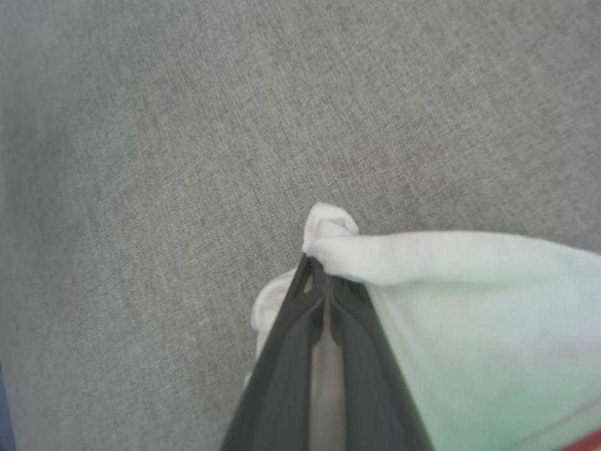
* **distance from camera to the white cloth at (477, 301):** 0.082 metres
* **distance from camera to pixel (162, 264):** 0.121 metres
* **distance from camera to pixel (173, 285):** 0.119 metres
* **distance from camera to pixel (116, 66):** 0.140 metres
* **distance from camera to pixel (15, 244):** 0.159 metres
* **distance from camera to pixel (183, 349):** 0.115 metres
